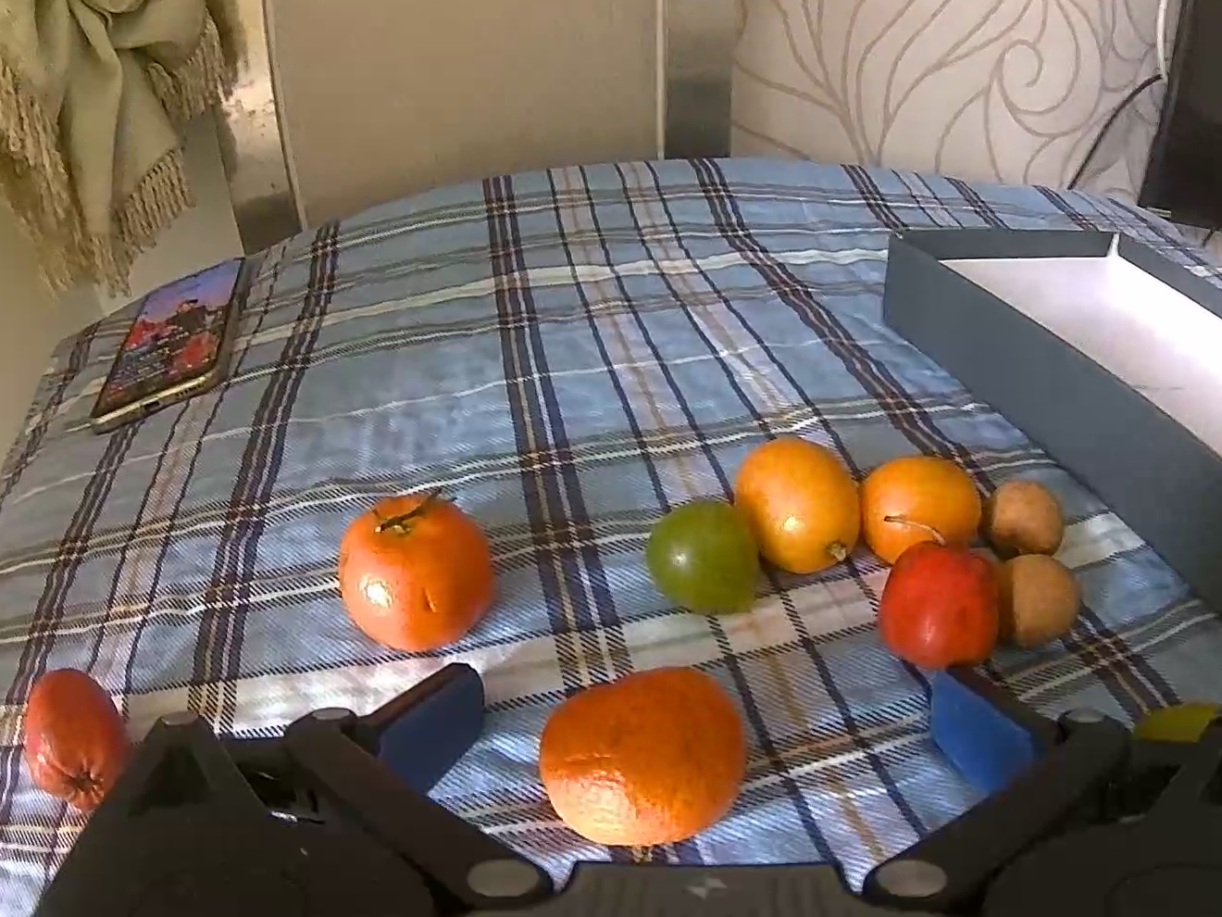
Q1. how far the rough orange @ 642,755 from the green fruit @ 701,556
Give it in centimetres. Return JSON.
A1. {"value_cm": 6.1}

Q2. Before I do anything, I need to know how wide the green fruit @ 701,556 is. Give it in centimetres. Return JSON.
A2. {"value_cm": 2.7}

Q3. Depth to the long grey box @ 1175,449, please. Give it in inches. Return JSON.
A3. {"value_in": 6.6}

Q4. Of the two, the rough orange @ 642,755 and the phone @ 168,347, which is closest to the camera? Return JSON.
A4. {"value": "rough orange"}

